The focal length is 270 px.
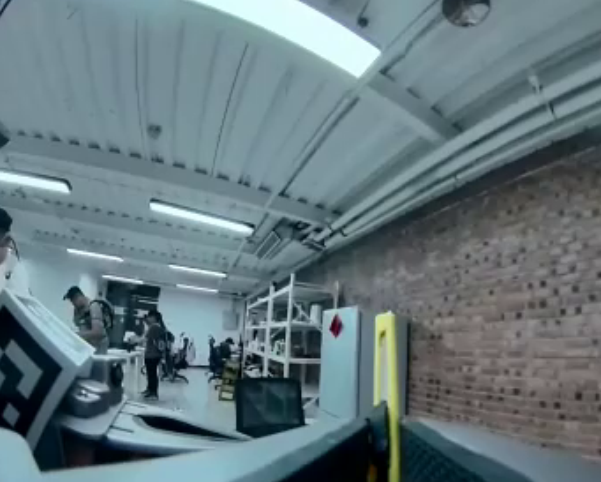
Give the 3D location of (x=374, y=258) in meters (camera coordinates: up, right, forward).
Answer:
(-0.171, 0.735, 2.613)

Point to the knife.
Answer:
[381, 396]

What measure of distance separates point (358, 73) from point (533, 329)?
162.6cm

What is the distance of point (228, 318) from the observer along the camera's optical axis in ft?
18.146

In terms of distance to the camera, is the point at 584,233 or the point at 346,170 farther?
the point at 346,170

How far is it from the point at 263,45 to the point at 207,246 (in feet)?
11.490

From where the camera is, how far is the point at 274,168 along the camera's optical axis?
8.652 ft

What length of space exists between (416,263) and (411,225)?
38.0 cm

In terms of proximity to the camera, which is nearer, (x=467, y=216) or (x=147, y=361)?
(x=467, y=216)

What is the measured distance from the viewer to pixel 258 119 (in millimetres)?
2053

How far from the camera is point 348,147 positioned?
221.3cm

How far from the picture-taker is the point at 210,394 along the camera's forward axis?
4.515 meters

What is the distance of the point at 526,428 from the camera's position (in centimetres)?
85.6

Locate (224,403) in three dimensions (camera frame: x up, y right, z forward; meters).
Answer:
(-2.575, -1.386, 4.033)

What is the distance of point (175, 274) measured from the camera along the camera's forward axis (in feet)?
16.954

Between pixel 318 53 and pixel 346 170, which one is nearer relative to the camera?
pixel 318 53

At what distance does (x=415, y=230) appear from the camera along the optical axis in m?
2.153

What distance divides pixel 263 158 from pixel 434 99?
153.4 centimetres
